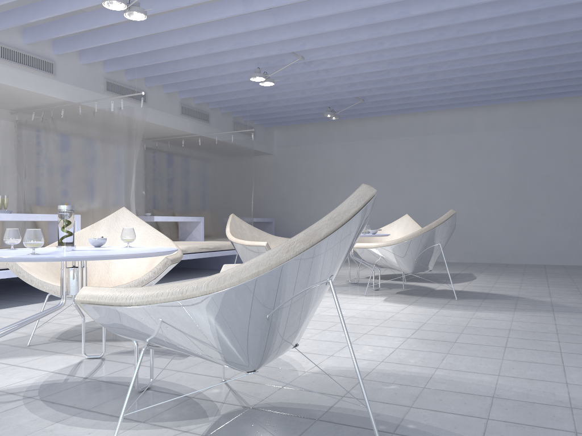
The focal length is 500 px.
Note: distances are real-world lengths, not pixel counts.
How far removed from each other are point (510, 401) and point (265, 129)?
26.8 ft

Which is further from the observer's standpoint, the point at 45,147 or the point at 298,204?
the point at 298,204

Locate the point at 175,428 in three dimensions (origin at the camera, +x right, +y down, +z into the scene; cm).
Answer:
(-36, 66, 158)

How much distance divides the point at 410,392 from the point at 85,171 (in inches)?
181

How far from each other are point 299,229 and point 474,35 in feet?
17.0

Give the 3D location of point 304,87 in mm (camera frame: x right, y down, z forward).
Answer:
(186, -1755, 6750)

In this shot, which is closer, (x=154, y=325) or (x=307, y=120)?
(x=154, y=325)

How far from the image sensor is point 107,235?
323 centimetres

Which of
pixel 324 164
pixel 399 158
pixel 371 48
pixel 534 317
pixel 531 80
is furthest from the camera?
pixel 324 164

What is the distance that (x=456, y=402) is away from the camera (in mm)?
1790

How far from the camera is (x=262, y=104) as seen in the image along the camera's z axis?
7.84 m

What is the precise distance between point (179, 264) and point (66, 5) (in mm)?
4127

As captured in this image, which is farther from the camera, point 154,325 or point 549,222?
point 549,222

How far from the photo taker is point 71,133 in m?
5.49

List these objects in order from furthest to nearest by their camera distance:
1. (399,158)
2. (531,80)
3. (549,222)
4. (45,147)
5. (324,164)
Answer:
(324,164) > (399,158) > (549,222) > (531,80) > (45,147)

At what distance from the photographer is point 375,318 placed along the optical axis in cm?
338

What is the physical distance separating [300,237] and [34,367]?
1.63 metres

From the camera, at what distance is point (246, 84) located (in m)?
6.74

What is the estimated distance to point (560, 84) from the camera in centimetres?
666

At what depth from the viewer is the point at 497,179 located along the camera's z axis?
8.06m

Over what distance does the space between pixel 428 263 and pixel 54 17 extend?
15.1 feet

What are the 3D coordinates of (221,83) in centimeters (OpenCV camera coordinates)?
(-89, -174, 650)

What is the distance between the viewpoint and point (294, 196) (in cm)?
963
